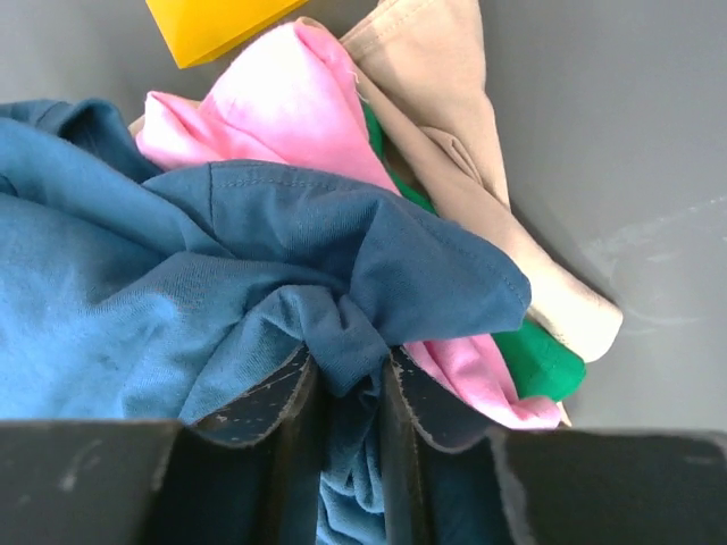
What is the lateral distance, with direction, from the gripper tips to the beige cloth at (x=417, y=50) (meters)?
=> right by 0.023
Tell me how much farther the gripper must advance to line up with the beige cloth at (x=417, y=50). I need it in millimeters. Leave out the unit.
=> 80
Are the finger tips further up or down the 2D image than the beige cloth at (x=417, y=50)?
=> down
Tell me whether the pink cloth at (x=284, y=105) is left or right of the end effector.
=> left
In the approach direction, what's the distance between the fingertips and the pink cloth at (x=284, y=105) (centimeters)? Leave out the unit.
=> 5.8
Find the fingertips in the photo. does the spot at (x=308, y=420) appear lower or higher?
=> lower
